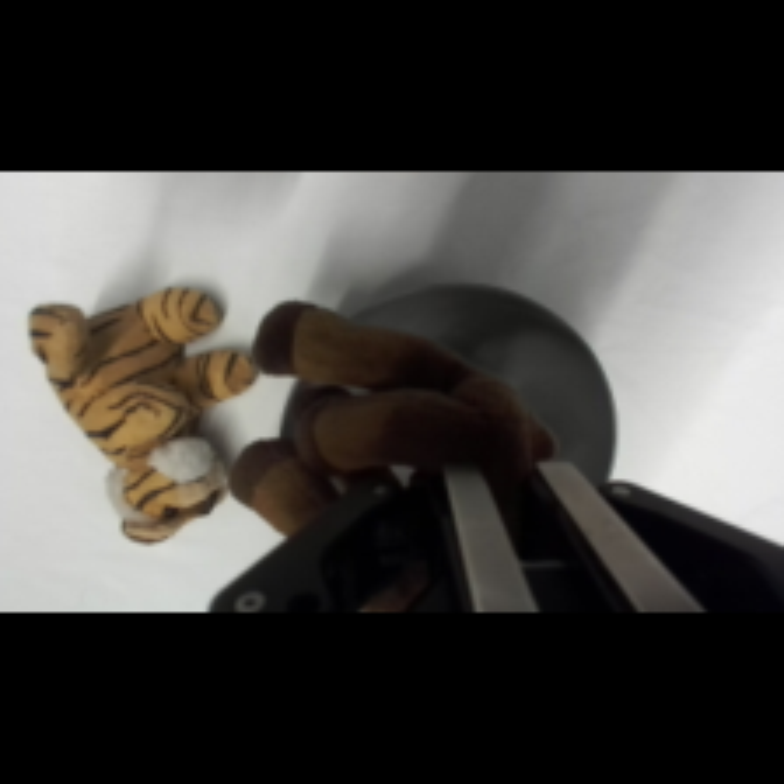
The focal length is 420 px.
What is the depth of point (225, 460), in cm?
27.8
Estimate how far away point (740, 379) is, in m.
0.283
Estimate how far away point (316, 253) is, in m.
0.248
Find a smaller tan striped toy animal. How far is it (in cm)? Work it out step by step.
Pixel: (124, 376)
Edge pixels: (118, 308), (215, 502)
Size in the image = √((215 - 118)² + (502 - 308)²) = 217 px
Real size ≈ 11.7 cm
Distance from the camera = focal length × real size / size in the image = 420 × 11.7 / 217 = 22.6 cm
